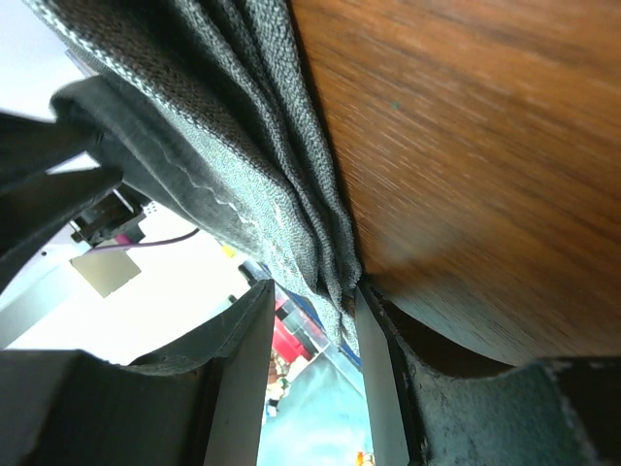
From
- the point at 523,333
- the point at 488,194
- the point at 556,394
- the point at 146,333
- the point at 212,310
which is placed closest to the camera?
the point at 556,394

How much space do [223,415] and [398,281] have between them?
6.3cm

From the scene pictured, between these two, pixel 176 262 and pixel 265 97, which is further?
pixel 176 262

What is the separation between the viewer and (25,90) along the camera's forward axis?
626 millimetres

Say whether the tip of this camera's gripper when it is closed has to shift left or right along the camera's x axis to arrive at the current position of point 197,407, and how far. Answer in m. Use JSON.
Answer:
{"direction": "left", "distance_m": 0.017}

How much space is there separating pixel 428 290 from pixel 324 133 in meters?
0.05

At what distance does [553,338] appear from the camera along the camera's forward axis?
68 millimetres

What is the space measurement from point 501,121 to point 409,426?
52 mm

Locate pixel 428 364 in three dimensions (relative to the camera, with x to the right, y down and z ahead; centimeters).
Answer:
(2.0, 2.3, 6.8)

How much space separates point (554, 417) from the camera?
0.103 ft

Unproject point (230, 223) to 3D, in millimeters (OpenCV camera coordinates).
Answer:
(-46, -8, 199)

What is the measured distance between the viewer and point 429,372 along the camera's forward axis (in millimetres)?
61

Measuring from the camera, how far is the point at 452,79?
4.5cm

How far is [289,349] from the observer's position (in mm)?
1144

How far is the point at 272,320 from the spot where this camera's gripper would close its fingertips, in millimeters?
23

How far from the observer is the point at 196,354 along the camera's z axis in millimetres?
76

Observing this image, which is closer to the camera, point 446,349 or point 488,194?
point 488,194

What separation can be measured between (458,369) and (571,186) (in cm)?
3.7

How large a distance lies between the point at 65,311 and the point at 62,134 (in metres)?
2.40

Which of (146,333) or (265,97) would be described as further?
(146,333)

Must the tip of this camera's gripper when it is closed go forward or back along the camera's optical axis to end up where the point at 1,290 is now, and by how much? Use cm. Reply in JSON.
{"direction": "forward", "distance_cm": 6.6}

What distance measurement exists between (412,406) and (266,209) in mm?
87

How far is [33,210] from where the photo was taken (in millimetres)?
218

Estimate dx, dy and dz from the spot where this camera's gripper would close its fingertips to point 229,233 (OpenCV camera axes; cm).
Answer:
(-4.6, -2.1, 5.5)

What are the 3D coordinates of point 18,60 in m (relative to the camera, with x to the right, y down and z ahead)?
(-0.475, -0.283, 0.599)

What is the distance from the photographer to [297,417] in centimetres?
102.7

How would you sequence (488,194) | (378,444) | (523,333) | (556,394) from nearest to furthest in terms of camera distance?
(556,394)
(488,194)
(523,333)
(378,444)
